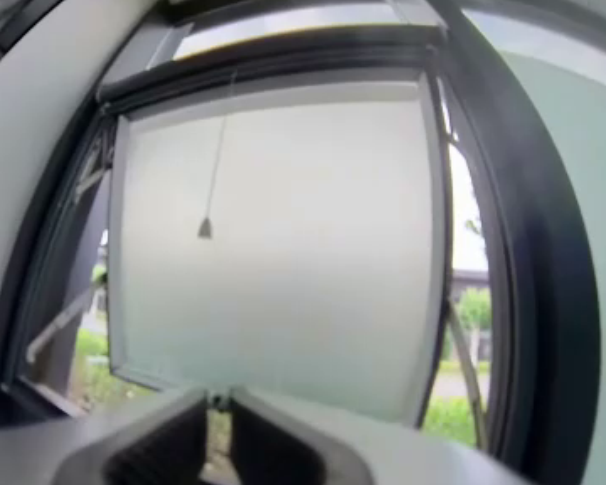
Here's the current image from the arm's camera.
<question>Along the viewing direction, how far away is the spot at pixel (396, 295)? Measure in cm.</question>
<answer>53.3</answer>
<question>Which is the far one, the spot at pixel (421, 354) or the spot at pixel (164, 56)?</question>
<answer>spot at pixel (164, 56)</answer>
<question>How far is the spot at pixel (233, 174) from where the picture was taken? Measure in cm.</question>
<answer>58.3</answer>
